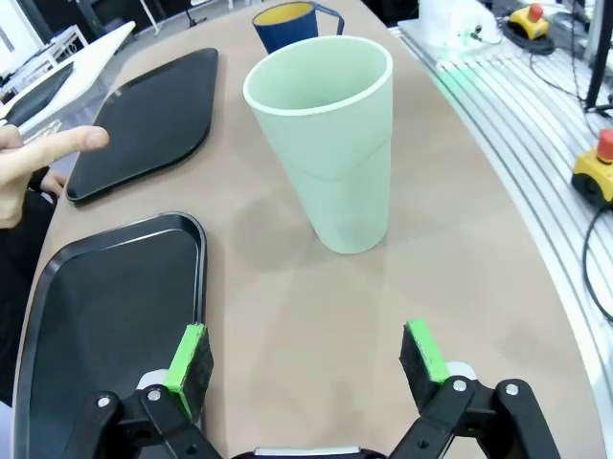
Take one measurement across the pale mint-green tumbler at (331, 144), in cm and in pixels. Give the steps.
Actual size ≈ 7.2 cm
Edge pixels: (270, 144), (390, 144)
Size in the image = 390 - 270 = 120 px
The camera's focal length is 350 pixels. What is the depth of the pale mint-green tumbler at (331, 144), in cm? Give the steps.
Depth = focal length * actual size / size in the image = 350 * 7.2 / 120 = 21.0 cm
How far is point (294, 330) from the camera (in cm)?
26.8
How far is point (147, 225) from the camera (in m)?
0.358
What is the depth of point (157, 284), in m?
0.320
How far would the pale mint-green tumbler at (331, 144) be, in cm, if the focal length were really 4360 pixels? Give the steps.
Depth = focal length * actual size / size in the image = 4360 * 7.2 / 120 = 261.6 cm
